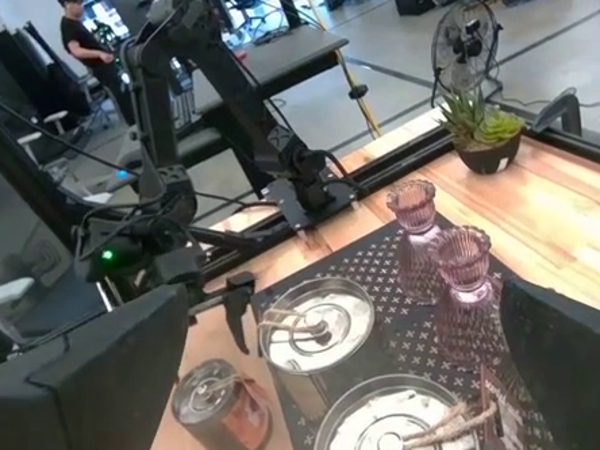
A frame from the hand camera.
Report the depth value at pixel (523, 37). Use centimeters.
Answer:
335 cm
Depth of pixel (492, 42) from the viewer? Use centimeters.
Answer:
278 cm
Give the depth of pixel (237, 238) relative to the camera. Use centimeters.
Answer:
76 cm
distance pixel (492, 42) and pixel (523, 37)
Use centimeters.
Answer:
81 cm
Find the real distance, not the image one, between pixel (237, 238) and pixel (299, 197). Use centimeters.
Answer:
13 cm
